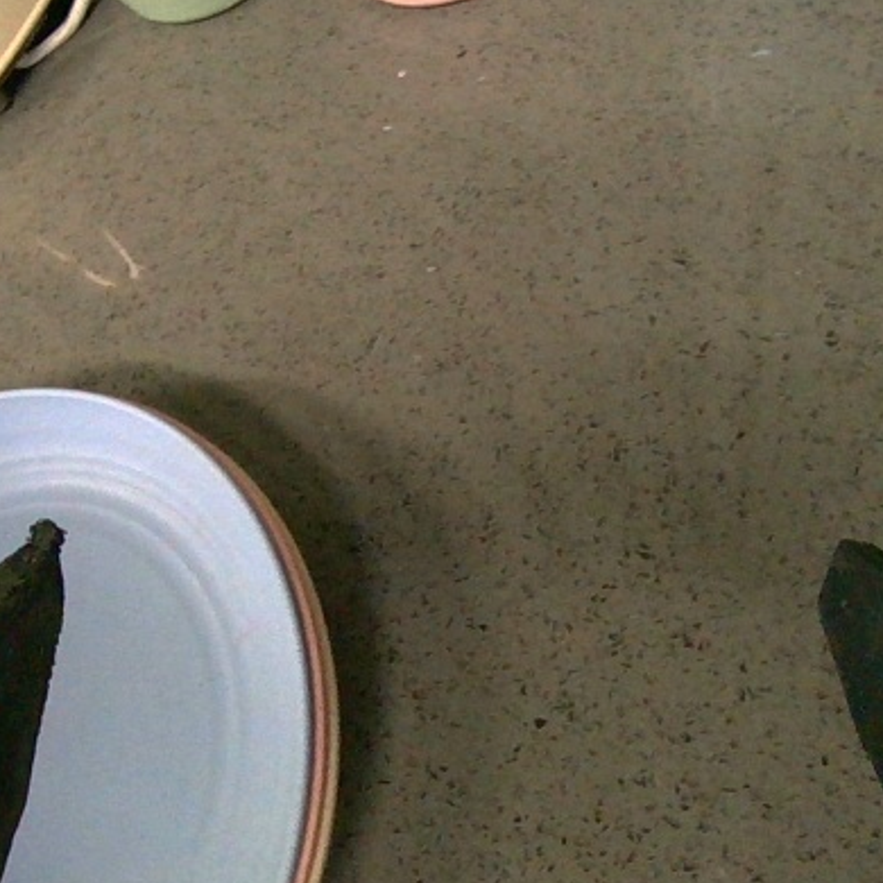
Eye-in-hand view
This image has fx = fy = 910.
Q: Lateral offset direction of the pink plate at <320, 714> relative to the TCP: left or right?
A: Left
Q: How big a vertical shift, in the gripper frame, aims the gripper at the pink plate at <320, 714> in centimeters?
A: 12.1 cm down
Q: The pink plate at <320, 714>: how far in front of the fingers, along the direction the hand points in centimeters?
A: Roughly 7.7 cm
